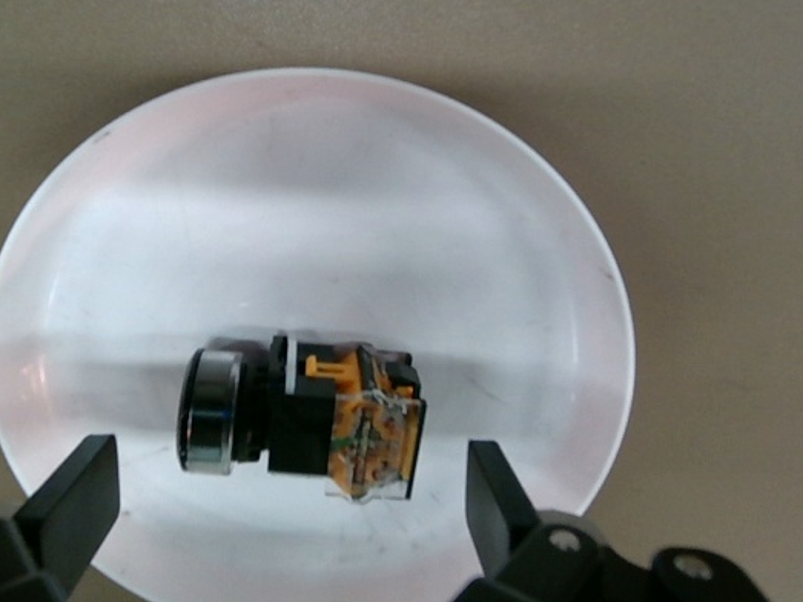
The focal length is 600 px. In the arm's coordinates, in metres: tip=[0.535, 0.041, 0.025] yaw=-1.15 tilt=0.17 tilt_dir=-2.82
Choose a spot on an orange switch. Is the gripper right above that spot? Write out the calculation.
Orange switch: pixel (303, 423)
Where the gripper would land: (297, 453)
Error right in the image ≈ 0.001 m
Error up in the image ≈ 0.010 m
Image right, in the arm's axes = (cos(yaw), sin(yaw)) = (cos(-1.15), sin(-1.15)) = (0.408, -0.913)
Image up, in the arm's axes = (-sin(yaw), cos(yaw)) = (0.913, 0.408)
Move = error right × image right + error up × image up = 0.001 × (0.408, -0.913) + 0.010 × (0.913, 0.408) = (0.010, 0.003) m
New position = tip + move = (0.535, 0.041) + (0.010, 0.003) = (0.545, 0.044) m
Distance to move = √(0.010² + 0.003²) = 0.010 m
Lined up (within 0.02 m)? 0.010 < 0.02, so yes
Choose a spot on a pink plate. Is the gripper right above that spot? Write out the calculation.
Pink plate: pixel (303, 220)
Where the gripper would land: (297, 453)
Error right in the image ≈ 0.001 m
Error up in the image ≈ 0.060 m
Image right, in the arm's axes = (cos(yaw), sin(yaw)) = (cos(-1.15), sin(-1.15)) = (0.408, -0.913)
Image up, in the arm's axes = (-sin(yaw), cos(yaw)) = (0.913, 0.408)
Move = error right × image right + error up × image up = 0.001 × (0.408, -0.913) + 0.060 × (0.913, 0.408) = (0.055, 0.024) m
New position = tip + move = (0.535, 0.041) + (0.055, 0.024) = (0.590, 0.065) m
Distance to move = √(0.055² + 0.024²) = 0.060 m
Lined up (within 0.02 m)? 0.060 ≥ 0.02, so no
